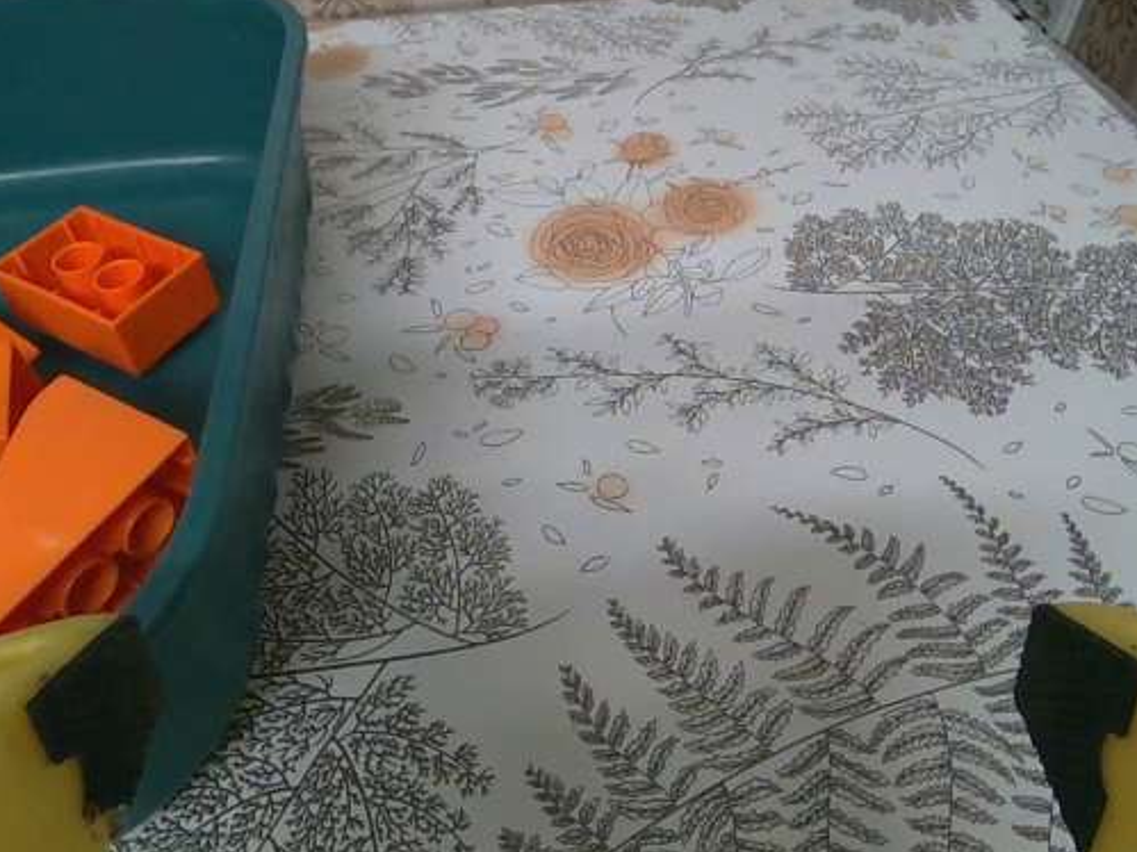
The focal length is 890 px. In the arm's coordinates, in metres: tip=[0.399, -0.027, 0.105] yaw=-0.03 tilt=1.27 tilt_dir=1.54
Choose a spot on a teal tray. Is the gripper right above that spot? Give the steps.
Teal tray: pixel (233, 338)
Spot straight below the gripper: below the image
Gap right in the image ~ -0.065 m
Gap up in the image ~ 0.073 m
Image right, in the arm's axes = (cos(yaw), sin(yaw)) = (cos(-0.03), sin(-0.03)) = (1.000, -0.030)
Image up, in the arm's axes = (-sin(yaw), cos(yaw)) = (0.030, 1.000)
Move = gap right * image right + gap up * image up = -0.065 * (1.000, -0.030) + 0.073 * (0.030, 1.000) = (-0.063, 0.075) m
Target = tip + move = (0.399, -0.027) + (-0.063, 0.075) = (0.336, 0.048) m
Length of the move = sqrt((-0.063)**2 + 0.075**2) = 0.098 m
Lined up (within 0.02 m)? 0.098 >= 0.02, so no
